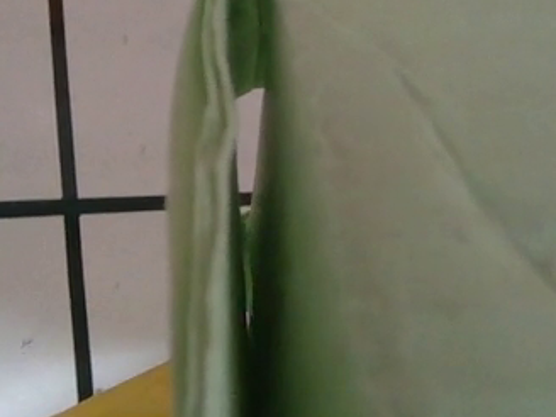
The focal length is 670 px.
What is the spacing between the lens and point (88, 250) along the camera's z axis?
157 millimetres

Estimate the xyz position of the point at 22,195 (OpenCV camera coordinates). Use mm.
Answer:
(-57, -3, 149)

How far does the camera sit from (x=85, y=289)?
0.509 ft

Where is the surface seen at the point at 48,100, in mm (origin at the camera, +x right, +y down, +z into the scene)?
(-55, -26, 155)

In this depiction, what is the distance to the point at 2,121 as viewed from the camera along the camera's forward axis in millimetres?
148

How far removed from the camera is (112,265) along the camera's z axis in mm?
160

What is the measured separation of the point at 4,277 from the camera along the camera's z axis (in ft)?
0.47

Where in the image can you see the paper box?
[217,238]

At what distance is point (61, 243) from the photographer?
0.15m

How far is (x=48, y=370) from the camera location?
0.15 m

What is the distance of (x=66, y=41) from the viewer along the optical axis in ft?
0.53
